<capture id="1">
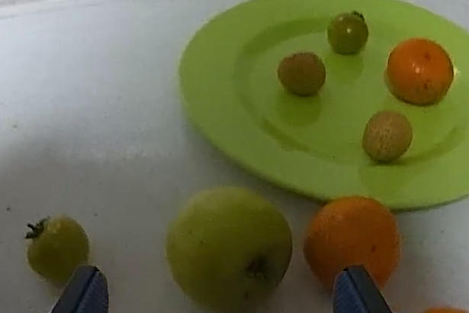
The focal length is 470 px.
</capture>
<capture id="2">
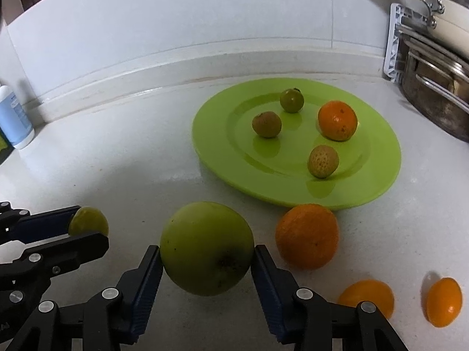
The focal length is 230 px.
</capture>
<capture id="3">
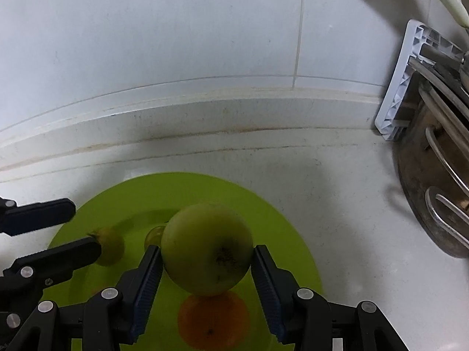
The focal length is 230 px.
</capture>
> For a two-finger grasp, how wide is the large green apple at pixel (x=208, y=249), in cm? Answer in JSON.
{"estimate_cm": 4.6}
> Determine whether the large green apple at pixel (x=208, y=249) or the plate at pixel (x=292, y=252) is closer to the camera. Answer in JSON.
{"estimate": "large green apple"}
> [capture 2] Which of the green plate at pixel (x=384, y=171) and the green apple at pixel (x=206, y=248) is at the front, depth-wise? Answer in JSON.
{"estimate": "green apple"}
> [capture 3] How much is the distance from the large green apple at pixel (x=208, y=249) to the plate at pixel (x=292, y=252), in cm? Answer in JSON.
{"estimate_cm": 7.8}
